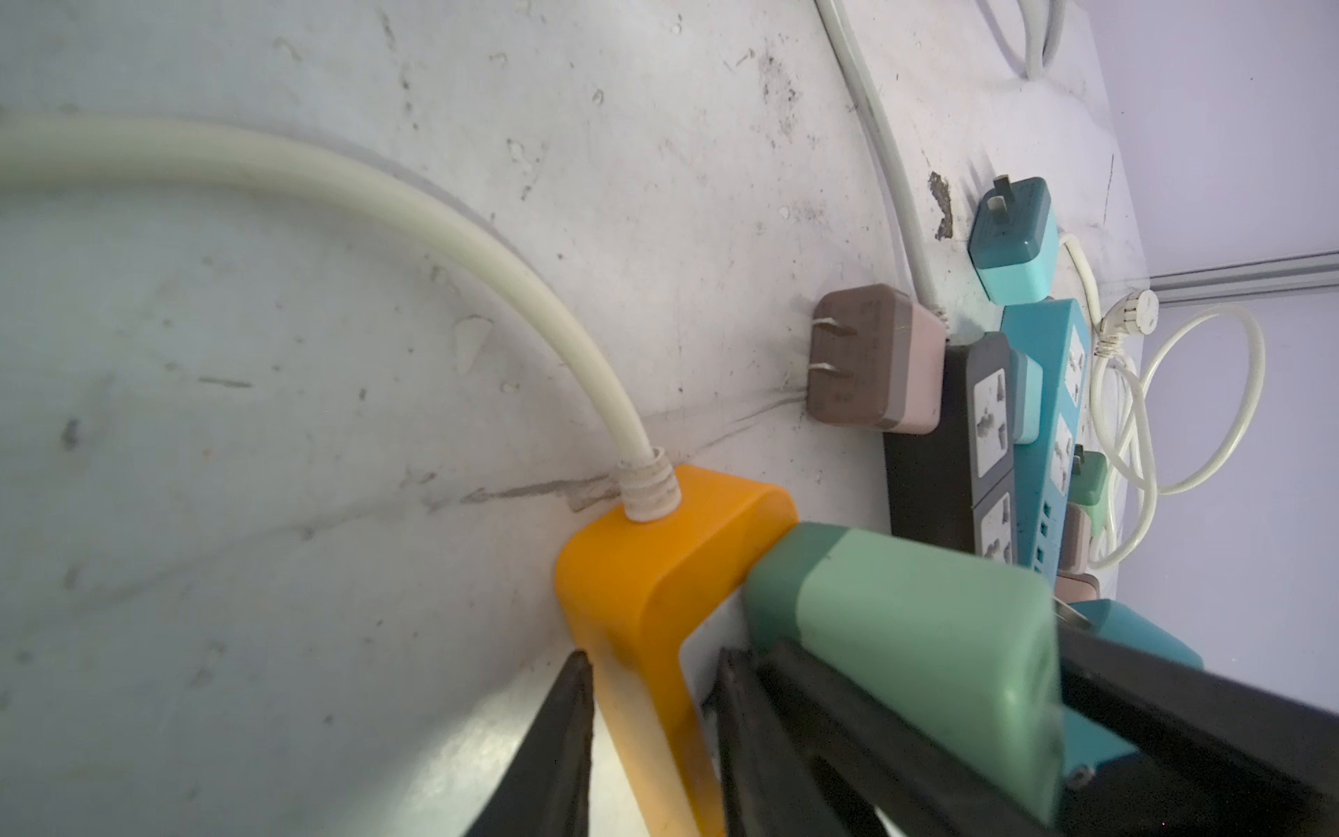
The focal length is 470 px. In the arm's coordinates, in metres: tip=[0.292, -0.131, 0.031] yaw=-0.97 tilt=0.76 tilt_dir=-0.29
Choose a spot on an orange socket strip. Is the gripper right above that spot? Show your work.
Orange socket strip: at (653, 572)
Going straight down, the gripper lands at: (655, 683)
Offset right in the image ~ -0.004 m
Offset up in the image ~ 0.024 m
Image right, in the arm's axes = (cos(yaw), sin(yaw)) = (cos(-0.97), sin(-0.97)) = (0.565, -0.825)
Image up, in the arm's axes = (-sin(yaw), cos(yaw)) = (0.825, 0.565)
Move = offset right * image right + offset up * image up = -0.004 * (0.565, -0.825) + 0.024 * (0.825, 0.565) = (0.018, 0.017) m
Target = tip + move = (0.292, -0.131) + (0.018, 0.017) = (0.310, -0.114) m
Distance to move = sqrt(0.018**2 + 0.017**2) = 0.025 m
Lined up (within 0.02 m)? 0.025 >= 0.02, so no
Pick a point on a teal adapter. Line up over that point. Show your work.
Teal adapter: at (1010, 239)
Going straight down, the gripper lands at: (655, 683)
Offset right in the image ~ 0.217 m
Offset up in the image ~ 0.126 m
Image right, in the arm's axes = (cos(yaw), sin(yaw)) = (cos(-0.97), sin(-0.97)) = (0.565, -0.825)
Image up, in the arm's axes = (-sin(yaw), cos(yaw)) = (0.825, 0.565)
Move = offset right * image right + offset up * image up = 0.217 * (0.565, -0.825) + 0.126 * (0.825, 0.565) = (0.227, -0.108) m
Target = tip + move = (0.292, -0.131) + (0.227, -0.108) = (0.519, -0.239) m
Distance to move = sqrt(0.227**2 + (-0.108)**2) = 0.251 m
Lined up already (within 0.02 m)? 0.251 >= 0.02, so no
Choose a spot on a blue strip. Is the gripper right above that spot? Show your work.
Blue strip: at (1052, 393)
Going straight down, the gripper lands at: (655, 683)
Offset right in the image ~ 0.255 m
Offset up in the image ~ 0.057 m
Image right, in the arm's axes = (cos(yaw), sin(yaw)) = (cos(-0.97), sin(-0.97)) = (0.565, -0.825)
Image up, in the arm's axes = (-sin(yaw), cos(yaw)) = (0.825, 0.565)
Move = offset right * image right + offset up * image up = 0.255 * (0.565, -0.825) + 0.057 * (0.825, 0.565) = (0.191, -0.178) m
Target = tip + move = (0.292, -0.131) + (0.191, -0.178) = (0.483, -0.309) m
Distance to move = sqrt(0.191**2 + (-0.178)**2) = 0.261 m
Lined up (within 0.02 m)? 0.261 >= 0.02, so no
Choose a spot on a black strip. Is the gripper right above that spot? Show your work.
Black strip: at (942, 464)
Going straight down, the gripper lands at: (655, 683)
Offset right in the image ~ 0.137 m
Offset up in the image ~ 0.031 m
Image right, in the arm's axes = (cos(yaw), sin(yaw)) = (cos(-0.97), sin(-0.97)) = (0.565, -0.825)
Image up, in the arm's axes = (-sin(yaw), cos(yaw)) = (0.825, 0.565)
Move = offset right * image right + offset up * image up = 0.137 * (0.565, -0.825) + 0.031 * (0.825, 0.565) = (0.103, -0.096) m
Target = tip + move = (0.292, -0.131) + (0.103, -0.096) = (0.395, -0.227) m
Distance to move = sqrt(0.103**2 + (-0.096)**2) = 0.141 m
Lined up (within 0.02 m)? 0.141 >= 0.02, so no
